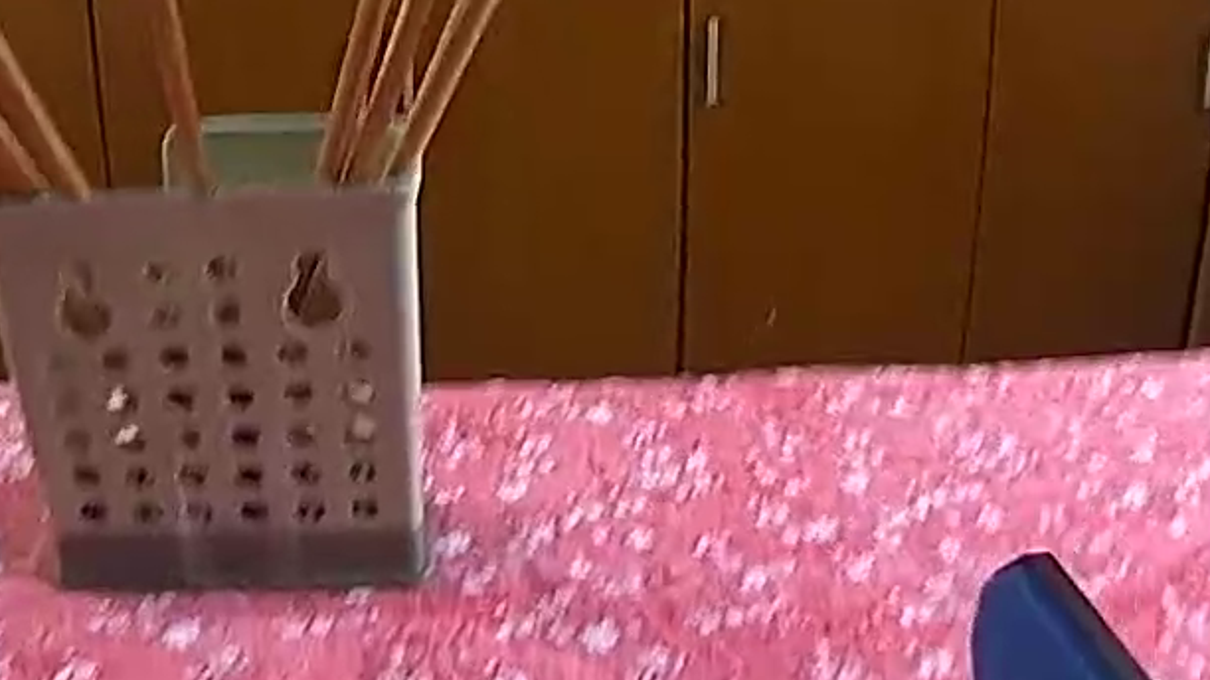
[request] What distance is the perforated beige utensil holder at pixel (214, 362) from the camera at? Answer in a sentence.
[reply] I'd say 35.8 centimetres.
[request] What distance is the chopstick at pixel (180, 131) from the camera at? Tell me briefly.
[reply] Approximately 39.1 centimetres.
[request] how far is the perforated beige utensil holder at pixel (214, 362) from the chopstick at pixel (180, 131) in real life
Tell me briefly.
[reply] approx 8.1 centimetres
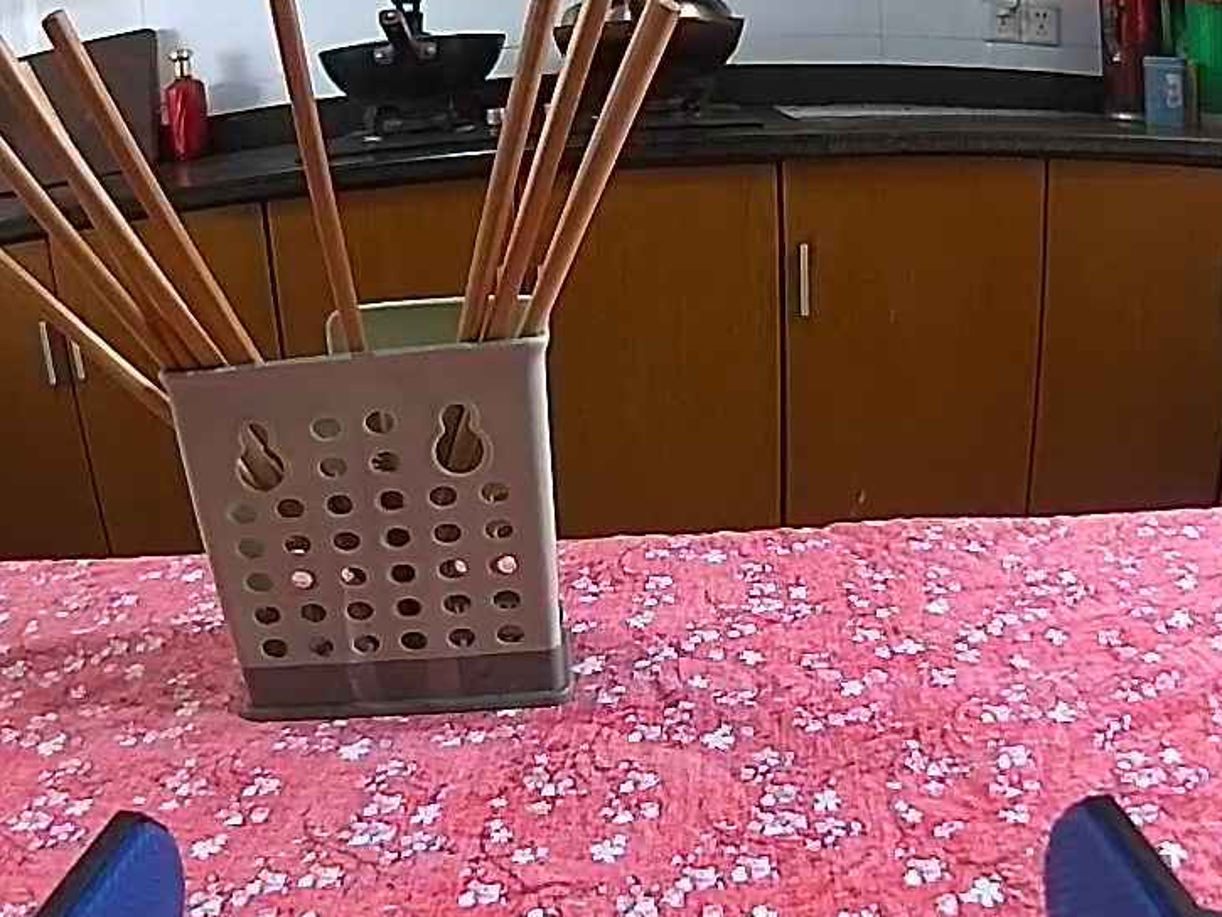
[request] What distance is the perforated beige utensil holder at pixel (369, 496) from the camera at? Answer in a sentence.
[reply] I'd say 34.8 centimetres.
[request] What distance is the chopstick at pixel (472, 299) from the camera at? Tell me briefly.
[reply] Approximately 31.9 centimetres.
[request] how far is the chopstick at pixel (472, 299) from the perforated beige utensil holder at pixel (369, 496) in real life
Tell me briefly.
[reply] approx 7.8 centimetres
